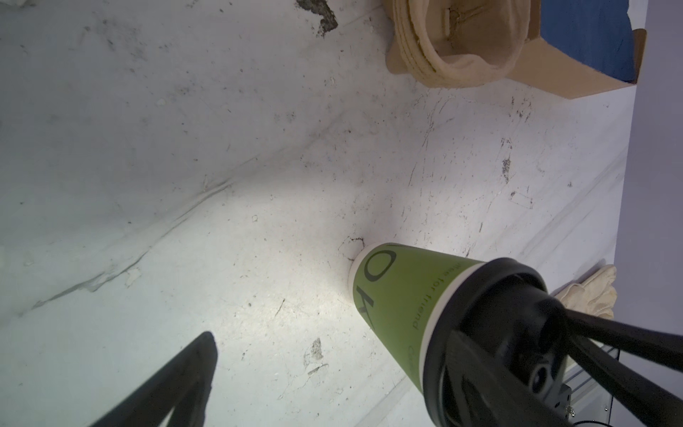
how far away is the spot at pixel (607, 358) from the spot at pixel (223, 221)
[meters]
I'd say 0.219 m.
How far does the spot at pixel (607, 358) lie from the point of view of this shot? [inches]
That's 4.5 in.
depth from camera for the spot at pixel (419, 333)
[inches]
Close to 4.6 in.
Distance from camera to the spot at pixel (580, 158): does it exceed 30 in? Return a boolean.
false
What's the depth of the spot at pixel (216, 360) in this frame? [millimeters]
It's about 96 mm away.
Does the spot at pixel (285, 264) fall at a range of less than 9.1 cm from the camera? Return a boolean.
false
